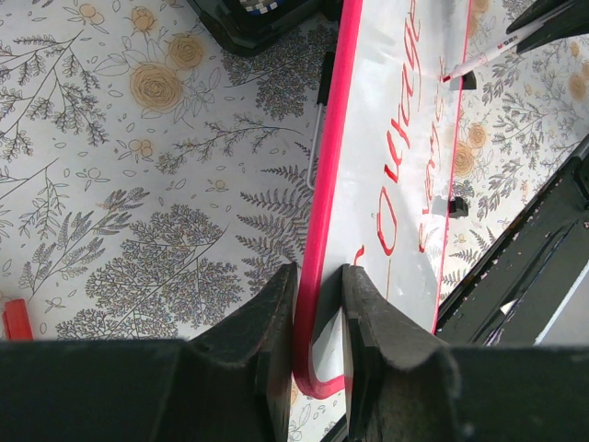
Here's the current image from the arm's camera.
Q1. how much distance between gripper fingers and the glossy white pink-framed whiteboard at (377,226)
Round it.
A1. approximately 2 in

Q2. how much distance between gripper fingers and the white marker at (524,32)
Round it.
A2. approximately 10 in

